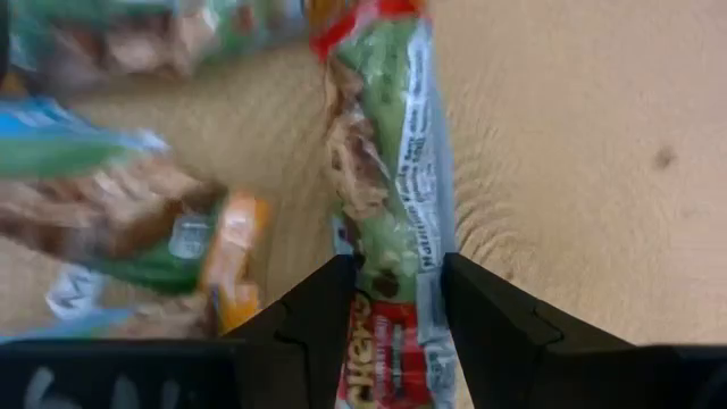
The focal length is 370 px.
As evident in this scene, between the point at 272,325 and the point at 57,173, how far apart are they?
0.079 meters

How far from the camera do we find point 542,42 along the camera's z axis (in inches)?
4.99

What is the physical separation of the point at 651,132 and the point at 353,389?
13.8cm

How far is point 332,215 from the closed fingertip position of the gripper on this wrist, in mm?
27

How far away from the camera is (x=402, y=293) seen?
0.095 m

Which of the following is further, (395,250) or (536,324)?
(395,250)

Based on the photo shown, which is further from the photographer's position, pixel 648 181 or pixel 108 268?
pixel 648 181

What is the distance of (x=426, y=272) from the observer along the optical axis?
0.096m

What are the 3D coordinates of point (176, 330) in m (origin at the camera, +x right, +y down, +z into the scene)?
(-0.053, 0.034, 0.101)

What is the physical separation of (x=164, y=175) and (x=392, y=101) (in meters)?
0.067

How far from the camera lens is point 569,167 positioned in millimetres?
129

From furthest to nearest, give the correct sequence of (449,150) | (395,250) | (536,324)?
(449,150) > (395,250) > (536,324)

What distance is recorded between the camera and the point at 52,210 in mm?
96

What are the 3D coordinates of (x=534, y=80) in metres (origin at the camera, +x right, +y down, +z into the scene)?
(0.058, -0.044, 0.126)

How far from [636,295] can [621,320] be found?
0.011 metres

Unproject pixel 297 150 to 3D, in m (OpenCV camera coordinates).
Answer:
(-0.021, -0.018, 0.112)

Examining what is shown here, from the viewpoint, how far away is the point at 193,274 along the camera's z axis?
0.105 m

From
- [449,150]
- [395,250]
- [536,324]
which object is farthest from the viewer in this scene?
[449,150]

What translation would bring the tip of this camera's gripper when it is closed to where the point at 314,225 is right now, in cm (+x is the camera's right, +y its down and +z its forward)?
(-2.6, -1.4, 0.3)

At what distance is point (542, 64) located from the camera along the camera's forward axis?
12.7cm

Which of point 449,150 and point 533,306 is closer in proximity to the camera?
point 533,306

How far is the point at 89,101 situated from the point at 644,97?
7.23 inches

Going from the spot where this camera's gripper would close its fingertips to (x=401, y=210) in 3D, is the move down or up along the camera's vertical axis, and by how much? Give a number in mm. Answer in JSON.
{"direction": "up", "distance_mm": 18}

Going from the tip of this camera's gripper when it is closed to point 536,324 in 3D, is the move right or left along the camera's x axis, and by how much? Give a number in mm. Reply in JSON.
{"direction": "right", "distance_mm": 20}

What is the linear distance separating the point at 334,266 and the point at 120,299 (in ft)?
0.209

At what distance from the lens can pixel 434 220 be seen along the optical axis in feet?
0.321

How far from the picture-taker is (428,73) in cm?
9.7
